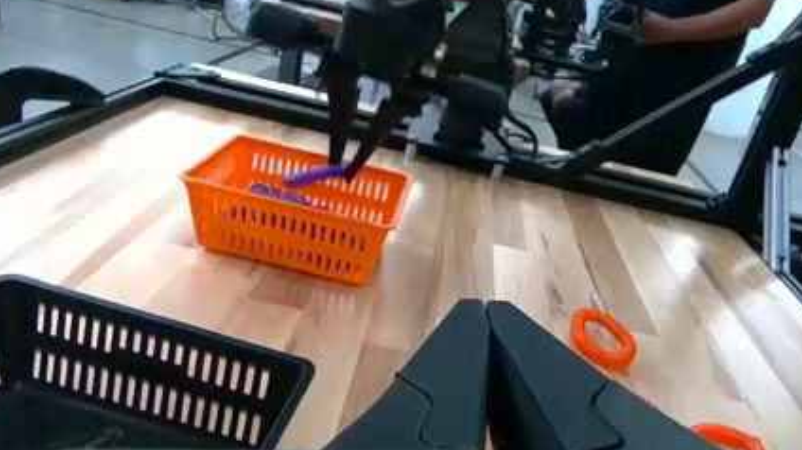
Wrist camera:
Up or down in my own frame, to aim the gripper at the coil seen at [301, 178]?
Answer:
Down.
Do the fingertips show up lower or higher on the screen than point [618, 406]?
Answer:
Higher.
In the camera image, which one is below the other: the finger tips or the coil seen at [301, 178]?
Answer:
The finger tips.
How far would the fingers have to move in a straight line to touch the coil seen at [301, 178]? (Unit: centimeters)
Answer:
38.5cm.
